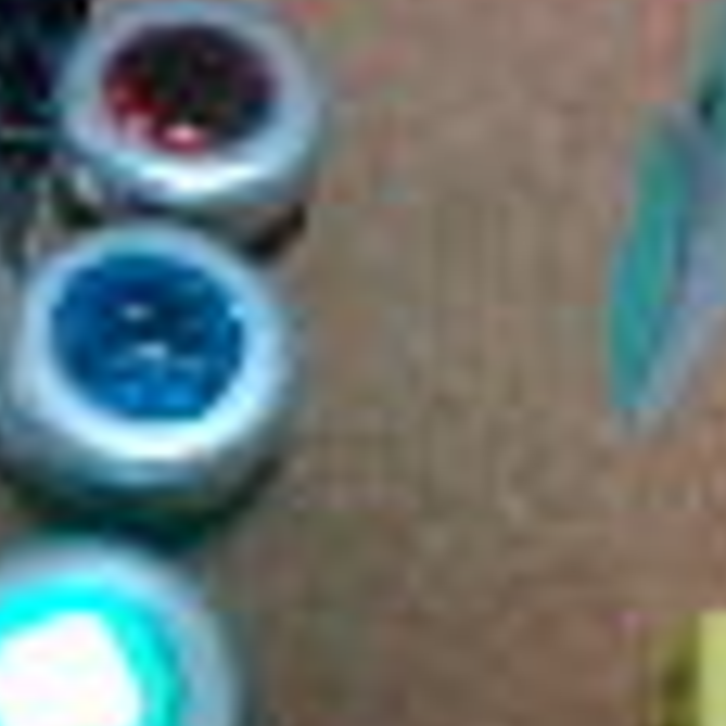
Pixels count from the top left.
How far from the surface at [694, 566] is the surface at [655, 655]? In m, please. A rough figure will do. Tell me briefly.
Answer:
About 0.03 metres, straight-line.
Depth of the surface at [694, 566] from the viewer? In m, please. A rough figure will do. Tell me briefly.
Answer:
0.33 metres.
How far away does the surface at [655, 655] sit from the point where this was shot? In m, please. A rough figure will do. Tell me briefly.
Answer:
The depth is 0.32 metres.
Measure how far the surface at [31, 31] and the surface at [528, 643] are from each other. In m, please. A rough figure will do. Tell me briefly.
Answer:
About 1.83 metres, straight-line.
